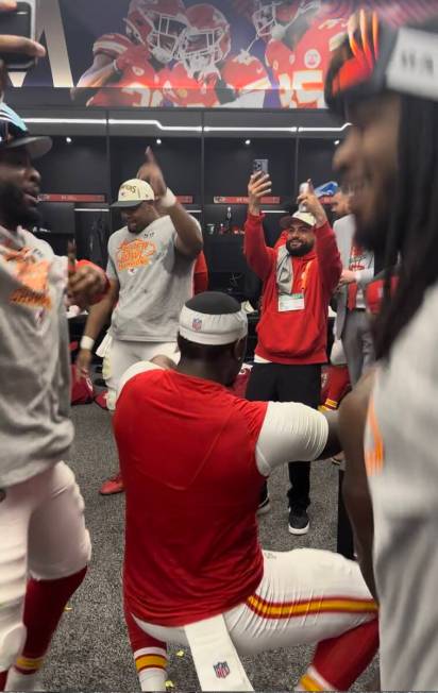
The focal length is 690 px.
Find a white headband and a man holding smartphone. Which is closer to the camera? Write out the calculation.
White headband: at (213, 326), depth ≈ 214.3 cm
Man holding smartphone: at (292, 318), depth ≈ 358.8 cm
Comparison: 214.3 < 358.8
Answer: white headband
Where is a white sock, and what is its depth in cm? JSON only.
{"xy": [151, 668], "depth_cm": 206.4}
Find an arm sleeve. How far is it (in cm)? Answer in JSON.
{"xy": [290, 436], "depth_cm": 200.1}
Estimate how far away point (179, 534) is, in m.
2.014
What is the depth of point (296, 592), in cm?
207.8
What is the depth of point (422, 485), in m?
1.057
